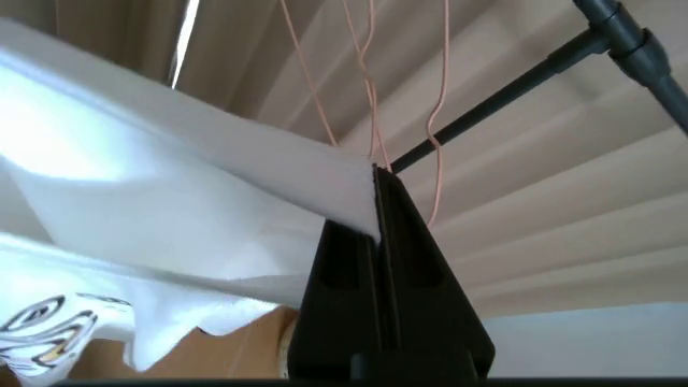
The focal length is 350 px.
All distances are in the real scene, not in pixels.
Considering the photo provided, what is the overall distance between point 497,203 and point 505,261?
1.092ft

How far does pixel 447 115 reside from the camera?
0.735m

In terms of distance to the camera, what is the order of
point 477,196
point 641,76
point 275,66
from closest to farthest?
1. point 641,76
2. point 275,66
3. point 477,196

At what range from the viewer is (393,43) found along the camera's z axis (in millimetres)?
611

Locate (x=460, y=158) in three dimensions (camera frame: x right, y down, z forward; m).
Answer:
(0.258, -0.081, 0.767)

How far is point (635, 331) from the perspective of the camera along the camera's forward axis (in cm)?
100.7

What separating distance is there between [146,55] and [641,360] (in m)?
1.511

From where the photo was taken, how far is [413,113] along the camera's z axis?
705 mm

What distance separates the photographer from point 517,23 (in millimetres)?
555

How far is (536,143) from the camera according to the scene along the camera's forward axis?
0.673m

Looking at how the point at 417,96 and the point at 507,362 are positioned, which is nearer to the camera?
the point at 417,96

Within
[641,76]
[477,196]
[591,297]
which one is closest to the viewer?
[641,76]

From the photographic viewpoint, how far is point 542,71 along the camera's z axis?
1.140ft

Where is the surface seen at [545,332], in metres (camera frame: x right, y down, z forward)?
(0.703, 0.478, 1.205)

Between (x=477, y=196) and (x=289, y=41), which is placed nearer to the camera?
(x=289, y=41)

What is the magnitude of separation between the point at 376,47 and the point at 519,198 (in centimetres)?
48.4

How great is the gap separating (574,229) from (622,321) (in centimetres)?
43.4

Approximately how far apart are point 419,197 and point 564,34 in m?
0.503

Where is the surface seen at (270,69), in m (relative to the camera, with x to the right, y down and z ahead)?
(-0.150, -0.259, 0.715)

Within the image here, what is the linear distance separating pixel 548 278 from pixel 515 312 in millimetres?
265

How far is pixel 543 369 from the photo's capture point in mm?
1158

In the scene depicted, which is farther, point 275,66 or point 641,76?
point 275,66

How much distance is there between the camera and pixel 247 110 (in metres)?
0.839
